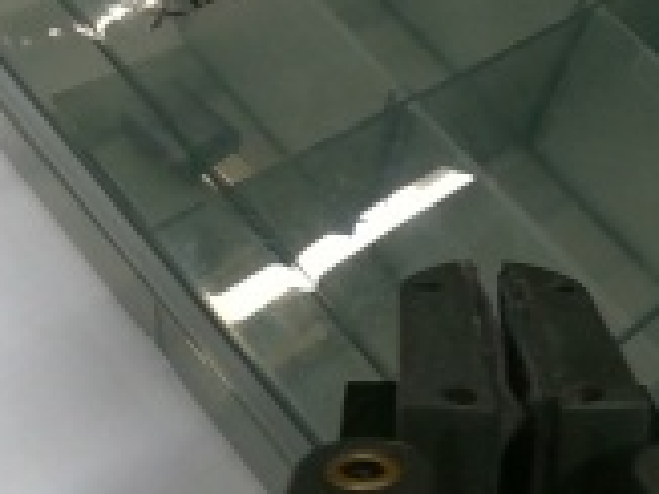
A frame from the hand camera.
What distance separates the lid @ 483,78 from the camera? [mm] around 158mm
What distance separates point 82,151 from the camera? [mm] around 129mm
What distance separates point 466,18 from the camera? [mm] around 197mm
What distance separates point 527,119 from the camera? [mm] around 185mm
